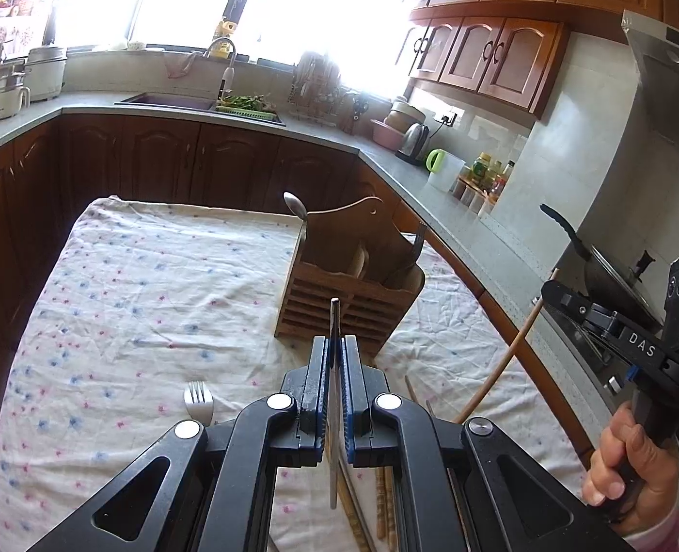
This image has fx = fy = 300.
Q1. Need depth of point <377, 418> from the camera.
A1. 7.3 centimeters.

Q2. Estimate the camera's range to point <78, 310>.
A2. 25.8 centimeters.

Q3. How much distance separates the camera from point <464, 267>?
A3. 70.7 centimeters.

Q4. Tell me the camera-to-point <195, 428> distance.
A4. 6.0 centimeters.

